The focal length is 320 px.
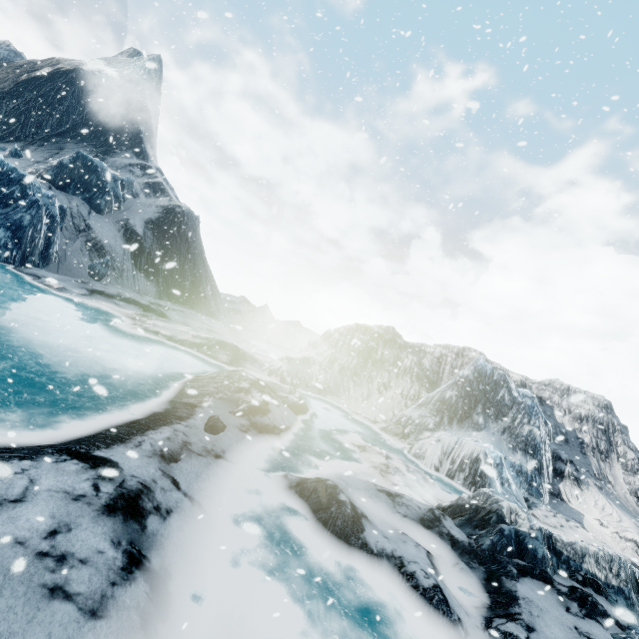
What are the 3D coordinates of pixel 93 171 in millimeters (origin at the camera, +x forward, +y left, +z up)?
(28984, 20516, 13451)

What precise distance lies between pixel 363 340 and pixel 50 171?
29.5m

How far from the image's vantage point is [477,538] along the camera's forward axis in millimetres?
6539

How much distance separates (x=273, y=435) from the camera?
8.60 m

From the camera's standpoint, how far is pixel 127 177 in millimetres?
33719

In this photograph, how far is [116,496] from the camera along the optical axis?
12.9ft

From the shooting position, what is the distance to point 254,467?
6770 millimetres

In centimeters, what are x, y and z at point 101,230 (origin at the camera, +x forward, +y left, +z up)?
(2738, 1869, 766)

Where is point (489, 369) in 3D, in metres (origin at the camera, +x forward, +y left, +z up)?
(18.47, -9.84, -2.91)

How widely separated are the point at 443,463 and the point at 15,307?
1706 centimetres

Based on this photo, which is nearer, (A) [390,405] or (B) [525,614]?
(B) [525,614]

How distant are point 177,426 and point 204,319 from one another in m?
23.0

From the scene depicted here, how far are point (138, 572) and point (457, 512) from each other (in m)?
6.81

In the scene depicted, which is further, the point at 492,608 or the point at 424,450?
the point at 424,450

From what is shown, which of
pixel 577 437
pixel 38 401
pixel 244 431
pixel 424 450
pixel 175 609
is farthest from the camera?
pixel 577 437

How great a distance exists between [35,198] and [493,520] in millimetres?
29958

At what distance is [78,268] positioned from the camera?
23750mm

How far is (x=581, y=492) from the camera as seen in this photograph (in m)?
13.5

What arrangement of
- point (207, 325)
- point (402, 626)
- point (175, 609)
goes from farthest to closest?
point (207, 325) > point (402, 626) > point (175, 609)

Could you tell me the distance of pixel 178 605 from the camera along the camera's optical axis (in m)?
3.32

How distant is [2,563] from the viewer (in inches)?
105

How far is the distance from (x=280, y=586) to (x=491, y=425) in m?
14.5
